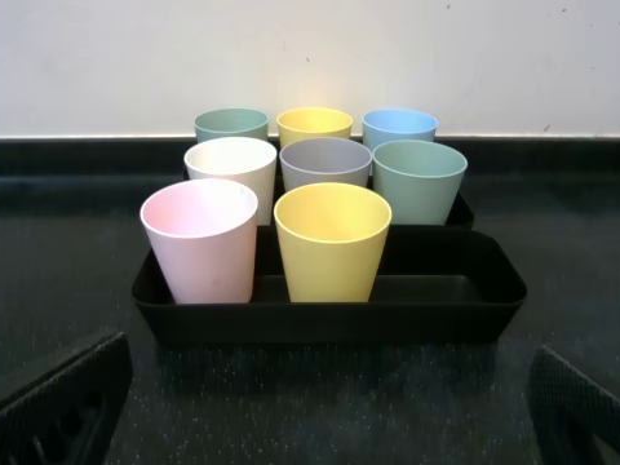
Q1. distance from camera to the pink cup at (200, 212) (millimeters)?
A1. 306

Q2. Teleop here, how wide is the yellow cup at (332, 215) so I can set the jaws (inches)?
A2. 2.5

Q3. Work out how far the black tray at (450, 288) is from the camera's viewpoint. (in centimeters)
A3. 33.9

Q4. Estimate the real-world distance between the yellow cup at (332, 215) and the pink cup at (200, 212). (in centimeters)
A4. 9.6

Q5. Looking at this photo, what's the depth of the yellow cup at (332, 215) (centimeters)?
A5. 29.7

